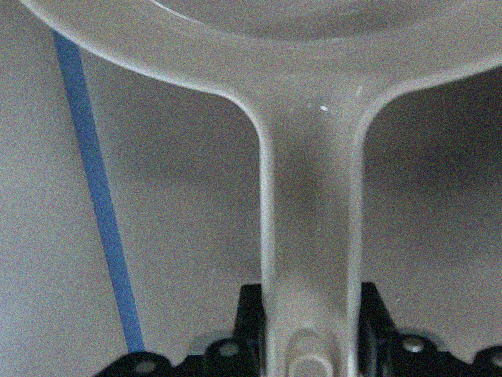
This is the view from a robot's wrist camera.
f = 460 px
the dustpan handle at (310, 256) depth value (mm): 159
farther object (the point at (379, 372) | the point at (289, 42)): point at (289, 42)
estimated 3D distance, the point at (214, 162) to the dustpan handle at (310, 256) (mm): 74
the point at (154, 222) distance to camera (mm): 227
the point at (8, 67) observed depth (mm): 207
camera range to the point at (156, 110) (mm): 207
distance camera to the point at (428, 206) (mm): 210
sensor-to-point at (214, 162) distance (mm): 213
